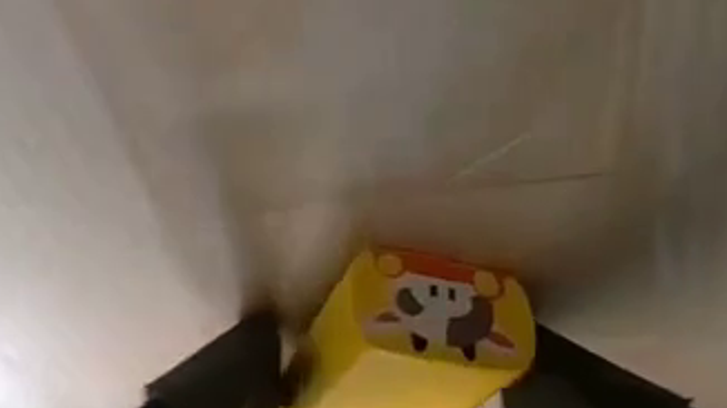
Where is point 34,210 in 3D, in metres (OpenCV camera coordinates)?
(-0.041, 0.001, 0.089)

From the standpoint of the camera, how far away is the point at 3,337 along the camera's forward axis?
11.4 centimetres

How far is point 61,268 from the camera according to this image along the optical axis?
9.8 centimetres

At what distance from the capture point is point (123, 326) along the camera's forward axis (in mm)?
110

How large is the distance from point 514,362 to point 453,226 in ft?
0.061

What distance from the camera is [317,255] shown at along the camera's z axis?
3.75 inches

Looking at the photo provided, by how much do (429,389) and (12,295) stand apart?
0.202 ft

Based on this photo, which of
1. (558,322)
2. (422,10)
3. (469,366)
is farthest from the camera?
(558,322)

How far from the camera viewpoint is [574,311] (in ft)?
0.346

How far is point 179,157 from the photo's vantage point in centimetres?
8.1

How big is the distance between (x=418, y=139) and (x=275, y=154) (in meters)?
0.016

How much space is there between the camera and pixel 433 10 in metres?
0.066

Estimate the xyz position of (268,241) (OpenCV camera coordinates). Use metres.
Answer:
(-0.012, 0.005, 0.093)

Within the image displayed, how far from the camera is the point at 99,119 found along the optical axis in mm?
76

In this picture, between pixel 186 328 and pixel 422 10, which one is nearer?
pixel 422 10

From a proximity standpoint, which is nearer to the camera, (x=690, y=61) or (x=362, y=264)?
(x=690, y=61)

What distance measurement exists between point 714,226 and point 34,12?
0.080 meters

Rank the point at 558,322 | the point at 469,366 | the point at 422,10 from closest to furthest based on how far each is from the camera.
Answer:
the point at 422,10, the point at 469,366, the point at 558,322

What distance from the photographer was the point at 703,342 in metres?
0.113

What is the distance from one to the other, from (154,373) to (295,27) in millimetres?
78

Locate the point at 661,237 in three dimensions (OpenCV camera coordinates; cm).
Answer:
(3.8, 0.4, 9.2)

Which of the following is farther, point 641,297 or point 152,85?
point 641,297
